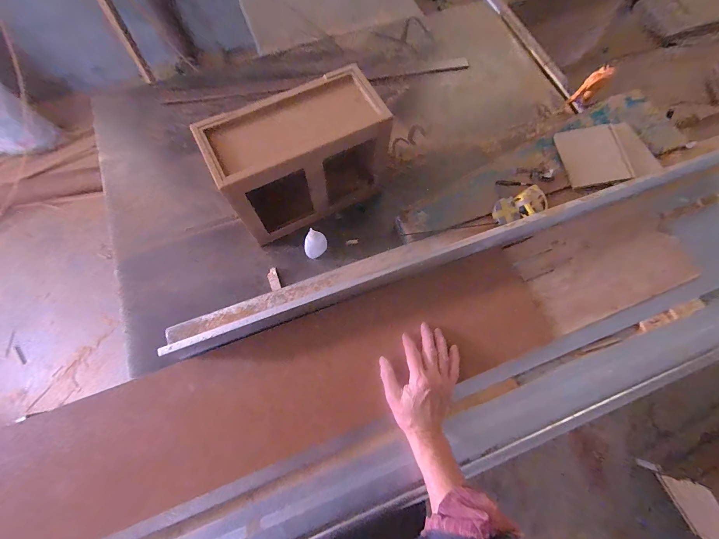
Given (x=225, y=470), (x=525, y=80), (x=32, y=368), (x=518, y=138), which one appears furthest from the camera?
(x=32, y=368)

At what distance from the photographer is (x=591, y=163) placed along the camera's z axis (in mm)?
576

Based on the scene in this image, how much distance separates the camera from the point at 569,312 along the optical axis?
56.2cm

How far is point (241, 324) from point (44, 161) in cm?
195.8

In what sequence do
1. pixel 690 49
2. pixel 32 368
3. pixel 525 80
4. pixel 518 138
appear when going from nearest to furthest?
pixel 518 138
pixel 525 80
pixel 32 368
pixel 690 49

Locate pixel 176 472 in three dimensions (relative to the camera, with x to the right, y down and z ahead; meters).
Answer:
(-0.281, 0.311, 0.474)

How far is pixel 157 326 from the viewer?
0.556 meters

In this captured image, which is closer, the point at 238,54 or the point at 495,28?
the point at 495,28

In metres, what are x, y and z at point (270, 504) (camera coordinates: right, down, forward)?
(-0.136, 0.360, 0.473)

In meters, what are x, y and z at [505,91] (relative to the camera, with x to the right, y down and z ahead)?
(0.374, -0.456, 0.792)

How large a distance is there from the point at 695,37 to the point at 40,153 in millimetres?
3649

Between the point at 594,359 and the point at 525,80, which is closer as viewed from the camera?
the point at 594,359

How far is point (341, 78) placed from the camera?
0.498 meters

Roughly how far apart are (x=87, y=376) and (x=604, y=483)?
7.080 ft

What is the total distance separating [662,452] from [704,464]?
0.352 ft

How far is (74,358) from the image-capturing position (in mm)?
1330

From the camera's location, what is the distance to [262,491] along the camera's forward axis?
1.563 feet

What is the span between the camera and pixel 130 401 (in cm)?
48.8

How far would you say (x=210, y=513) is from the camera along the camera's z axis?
18.32 inches

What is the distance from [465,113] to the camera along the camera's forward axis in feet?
2.448

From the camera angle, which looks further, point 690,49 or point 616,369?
point 690,49

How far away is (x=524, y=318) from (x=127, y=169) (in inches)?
33.18

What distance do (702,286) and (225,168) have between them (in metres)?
0.887
